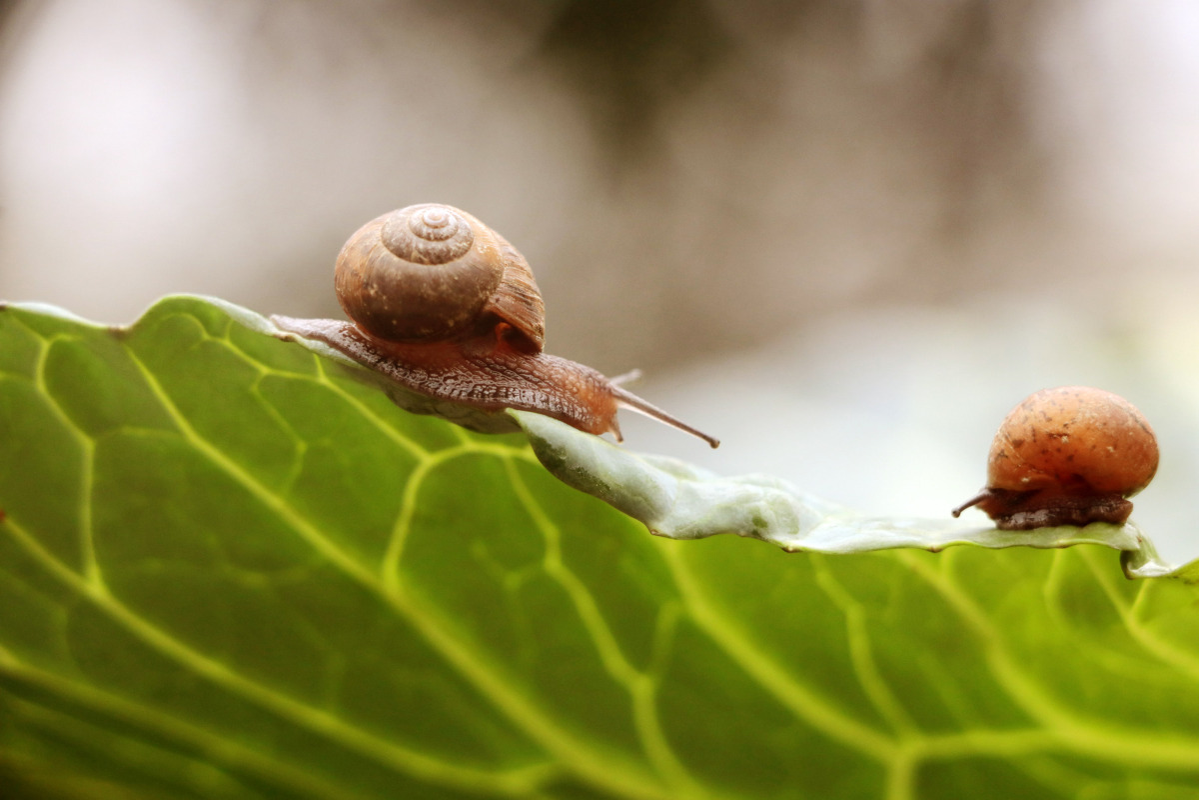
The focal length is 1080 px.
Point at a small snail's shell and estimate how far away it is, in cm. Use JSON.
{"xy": [439, 280], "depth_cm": 7.7}
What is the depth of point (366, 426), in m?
0.058
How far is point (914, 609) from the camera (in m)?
0.056
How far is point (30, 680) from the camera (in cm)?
5.9
